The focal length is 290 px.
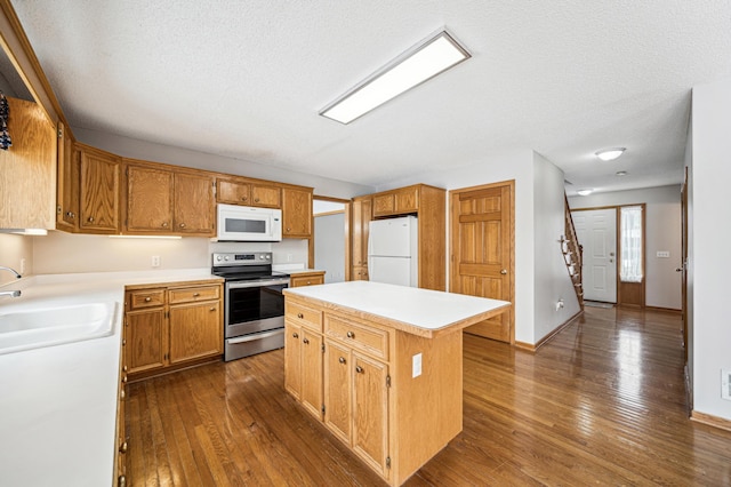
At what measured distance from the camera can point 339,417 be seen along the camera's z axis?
6.29 feet

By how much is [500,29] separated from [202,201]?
3.24 meters

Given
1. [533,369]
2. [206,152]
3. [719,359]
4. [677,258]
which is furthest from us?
[677,258]

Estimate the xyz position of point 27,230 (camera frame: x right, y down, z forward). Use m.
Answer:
(-2.21, -0.09, 1.93)

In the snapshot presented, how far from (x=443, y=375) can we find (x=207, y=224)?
9.84 feet

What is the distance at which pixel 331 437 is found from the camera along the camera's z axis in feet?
6.54

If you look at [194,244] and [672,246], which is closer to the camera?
[194,244]

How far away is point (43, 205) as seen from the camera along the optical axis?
6.31 feet

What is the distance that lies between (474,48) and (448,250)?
3121mm

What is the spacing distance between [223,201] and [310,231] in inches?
48.8

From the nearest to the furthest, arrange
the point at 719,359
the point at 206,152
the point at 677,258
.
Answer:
the point at 719,359 < the point at 206,152 < the point at 677,258

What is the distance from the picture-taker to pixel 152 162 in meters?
3.05

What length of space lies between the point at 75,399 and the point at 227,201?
3106 mm

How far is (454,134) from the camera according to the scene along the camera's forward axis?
315 centimetres

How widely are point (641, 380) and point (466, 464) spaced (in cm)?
233

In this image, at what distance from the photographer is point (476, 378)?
113 inches

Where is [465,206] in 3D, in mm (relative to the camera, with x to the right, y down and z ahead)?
(1483, -551, 4375)

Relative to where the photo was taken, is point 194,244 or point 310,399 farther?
point 194,244

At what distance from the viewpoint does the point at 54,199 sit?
6.43 feet

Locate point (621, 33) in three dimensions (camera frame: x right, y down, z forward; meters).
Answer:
(1.44, -1.18, 1.66)

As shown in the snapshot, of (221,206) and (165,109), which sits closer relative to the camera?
(165,109)

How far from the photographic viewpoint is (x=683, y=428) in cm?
209

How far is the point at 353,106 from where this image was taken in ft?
8.13
